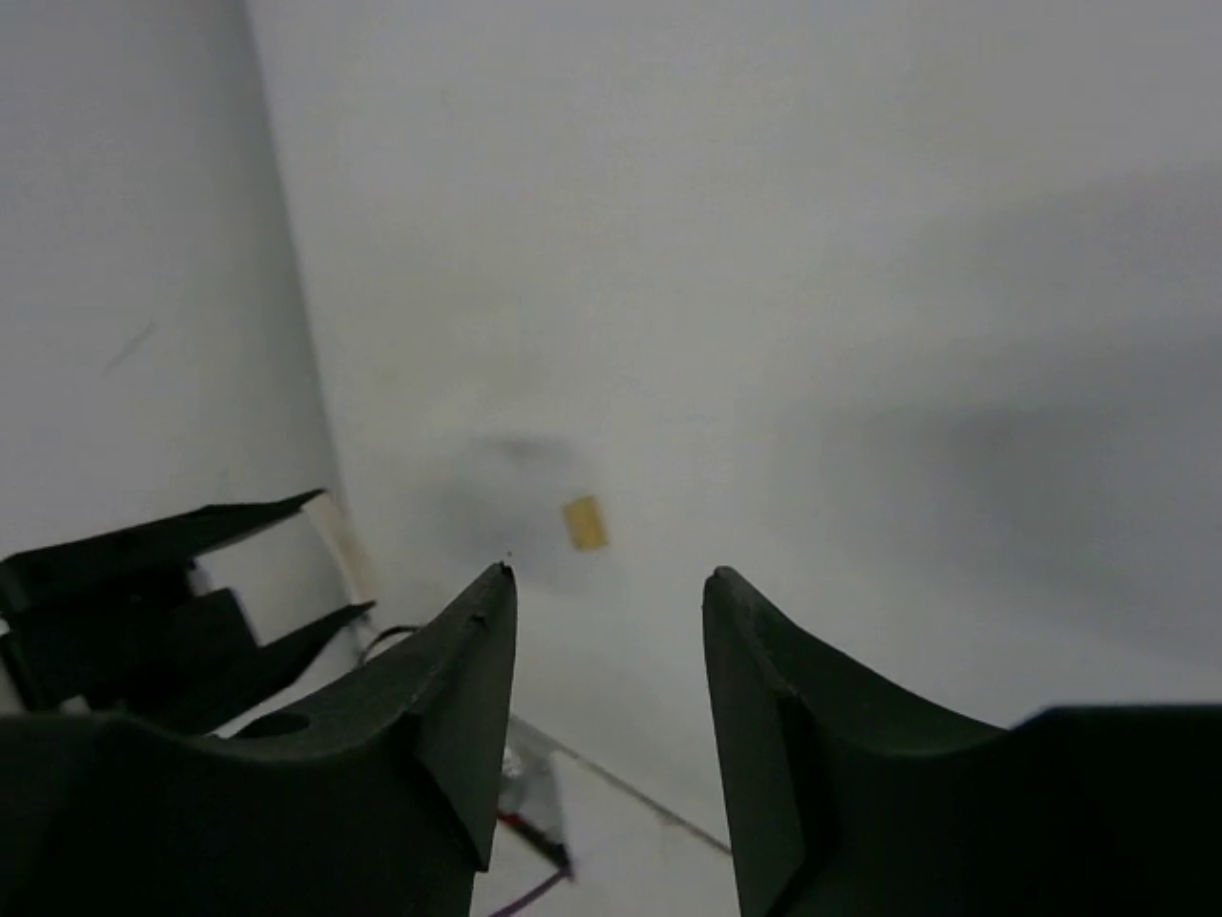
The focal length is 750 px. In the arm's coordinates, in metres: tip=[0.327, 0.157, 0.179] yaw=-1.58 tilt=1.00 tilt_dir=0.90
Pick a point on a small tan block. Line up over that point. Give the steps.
Small tan block: pixel (583, 516)
Going straight down, the gripper lands at: (1030, 423)
Error right in the picture ≈ -0.246 m
Error up in the picture ≈ -0.105 m
Picture right, in the arm's axes = (cos(yaw), sin(yaw)) = (cos(-1.58), sin(-1.58)) = (-0.009, -1.000)
Picture up, in the arm's axes = (-sin(yaw), cos(yaw)) = (1.000, -0.009)
Move = error right * picture right + error up * picture up = -0.246 * (-0.009, -1.000) + (-0.105) * (1.000, -0.009) = (-0.103, 0.247) m
New position = tip + move = (0.327, 0.157) + (-0.103, 0.247) = (0.224, 0.404) m
Length of the move = sqrt((-0.103)^2 + 0.247^2) = 0.268 m
Lined up to begin with (within 0.02 m)? 0.268 >= 0.02, so no
